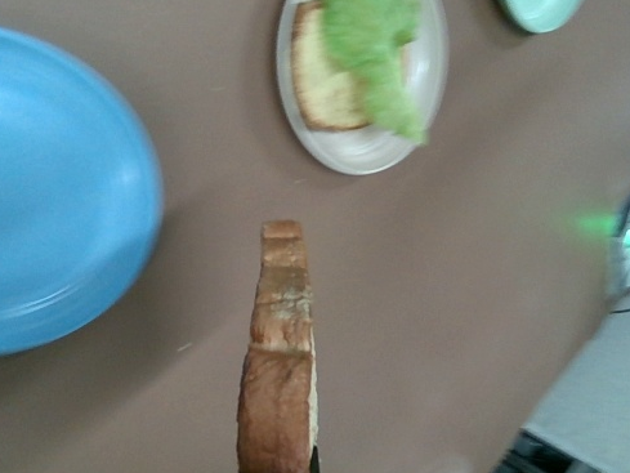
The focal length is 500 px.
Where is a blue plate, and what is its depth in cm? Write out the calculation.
Location: (32, 195)
Edges: (30, 38), (30, 347)
Span in pixels = 347 - 38 = 309 px
True span: about 20.0 cm
Depth = focal length * true span / span in pixels = 500 * 20.0 / 309 = 32.4 cm
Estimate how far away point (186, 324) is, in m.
0.44
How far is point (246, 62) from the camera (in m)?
0.41
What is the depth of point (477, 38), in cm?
56.0
